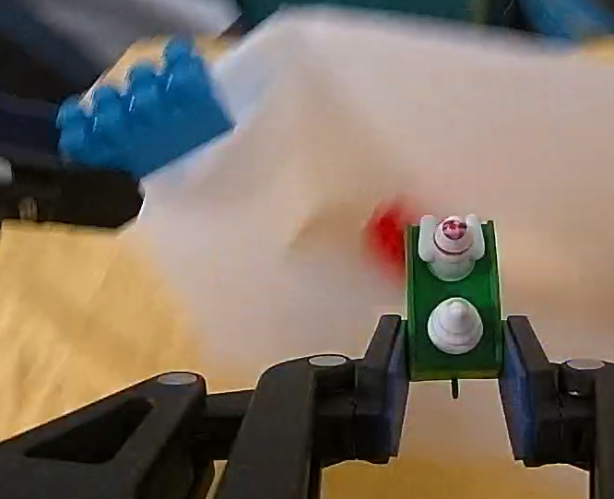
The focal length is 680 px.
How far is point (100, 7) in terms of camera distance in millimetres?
1000

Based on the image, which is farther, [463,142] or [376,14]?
[376,14]

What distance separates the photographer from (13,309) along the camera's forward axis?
41.2 cm

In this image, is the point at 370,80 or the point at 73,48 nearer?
the point at 370,80

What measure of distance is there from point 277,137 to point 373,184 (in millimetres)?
68

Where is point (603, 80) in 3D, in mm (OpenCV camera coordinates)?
(137, -79, 297)

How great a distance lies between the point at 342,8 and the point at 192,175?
1.264ft

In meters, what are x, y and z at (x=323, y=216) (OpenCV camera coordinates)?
(0.010, -0.021, 0.433)

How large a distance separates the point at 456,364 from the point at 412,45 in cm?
25.1

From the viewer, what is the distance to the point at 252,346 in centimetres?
32.8

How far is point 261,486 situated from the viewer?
2.79 inches

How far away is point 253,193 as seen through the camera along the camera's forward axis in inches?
15.06

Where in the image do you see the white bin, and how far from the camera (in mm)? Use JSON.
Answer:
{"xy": [553, 143], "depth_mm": 336}

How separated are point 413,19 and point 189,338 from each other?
0.386 meters

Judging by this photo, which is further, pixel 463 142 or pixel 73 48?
pixel 73 48

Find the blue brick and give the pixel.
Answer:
(144, 111)

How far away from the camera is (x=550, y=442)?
0.092m

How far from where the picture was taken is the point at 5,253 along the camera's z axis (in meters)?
0.447

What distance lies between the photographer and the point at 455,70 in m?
0.337
